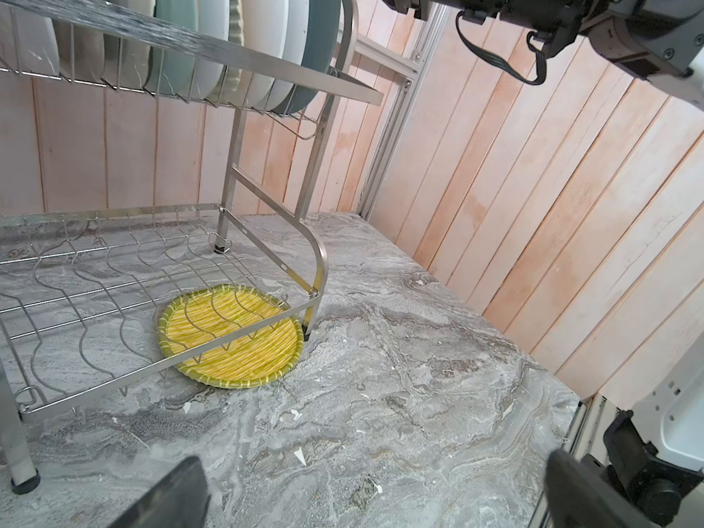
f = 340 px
* **TCP correction for the white plate at column 267, row 18:** left 0.074 m, then up 0.134 m
* **the yellow woven plate at column 209, row 312 left or right of hand:** left
* **remaining stroke from fingertips to the white plate at column 267, row 18:** 0.242 m
